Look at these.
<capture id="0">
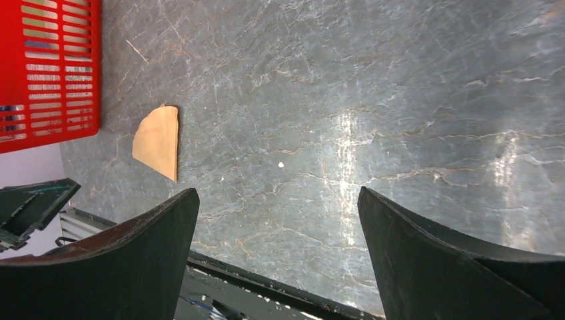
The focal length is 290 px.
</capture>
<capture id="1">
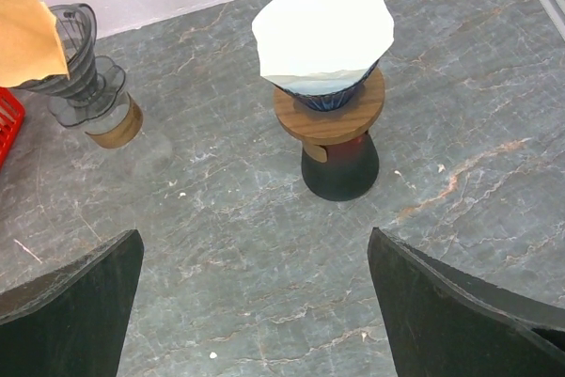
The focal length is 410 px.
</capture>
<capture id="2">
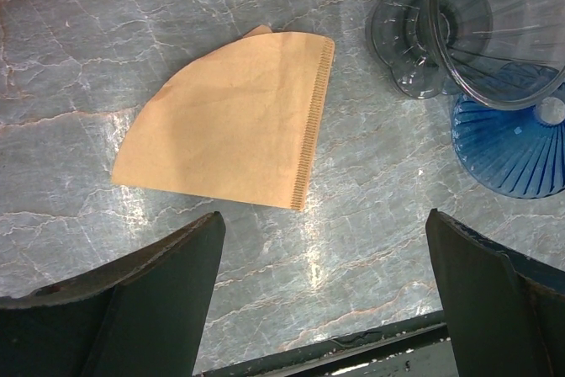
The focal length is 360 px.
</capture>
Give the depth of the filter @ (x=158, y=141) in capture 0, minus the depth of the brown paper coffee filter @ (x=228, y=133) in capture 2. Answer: 22.0 centimetres
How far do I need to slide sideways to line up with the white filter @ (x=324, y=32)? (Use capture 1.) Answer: 5.0 centimetres to the right
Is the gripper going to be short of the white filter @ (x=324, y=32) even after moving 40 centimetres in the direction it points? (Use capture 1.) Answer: No
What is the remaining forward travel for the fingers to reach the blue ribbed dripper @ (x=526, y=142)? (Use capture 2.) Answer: Approx. 12.2 centimetres
